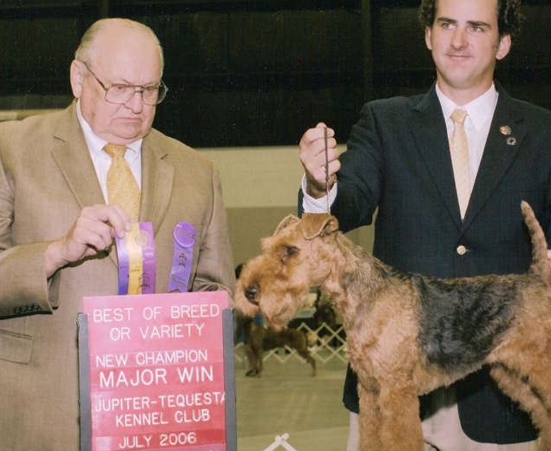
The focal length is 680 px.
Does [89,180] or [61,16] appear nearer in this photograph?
[89,180]

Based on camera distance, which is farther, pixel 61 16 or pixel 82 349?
pixel 61 16

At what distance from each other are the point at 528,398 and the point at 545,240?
16.2 inches

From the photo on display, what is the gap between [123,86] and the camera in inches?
69.4

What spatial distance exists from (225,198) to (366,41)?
2483 mm

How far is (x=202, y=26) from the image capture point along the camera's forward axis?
474cm

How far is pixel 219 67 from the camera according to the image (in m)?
4.74

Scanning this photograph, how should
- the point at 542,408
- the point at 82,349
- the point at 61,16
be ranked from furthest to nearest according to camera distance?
1. the point at 61,16
2. the point at 542,408
3. the point at 82,349

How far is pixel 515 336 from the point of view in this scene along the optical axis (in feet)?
5.44

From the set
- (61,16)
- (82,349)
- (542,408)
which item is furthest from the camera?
(61,16)

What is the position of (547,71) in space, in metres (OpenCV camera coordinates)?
(1.88, -1.06, 4.68)

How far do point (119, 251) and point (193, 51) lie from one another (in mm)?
3416

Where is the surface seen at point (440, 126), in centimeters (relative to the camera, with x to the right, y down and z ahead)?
(47, -28, 192)

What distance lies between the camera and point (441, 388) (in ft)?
6.57

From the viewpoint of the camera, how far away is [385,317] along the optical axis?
160 centimetres

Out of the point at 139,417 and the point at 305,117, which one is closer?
the point at 139,417

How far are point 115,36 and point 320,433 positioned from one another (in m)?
4.38

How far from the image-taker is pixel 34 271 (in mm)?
1581

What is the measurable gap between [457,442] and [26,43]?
3771mm

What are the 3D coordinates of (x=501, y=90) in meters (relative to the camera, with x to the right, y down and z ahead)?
(0.66, -0.39, 1.98)

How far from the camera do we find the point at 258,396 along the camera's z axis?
6.86 meters

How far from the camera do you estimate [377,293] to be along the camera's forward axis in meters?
1.63

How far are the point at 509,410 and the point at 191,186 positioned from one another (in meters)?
1.10
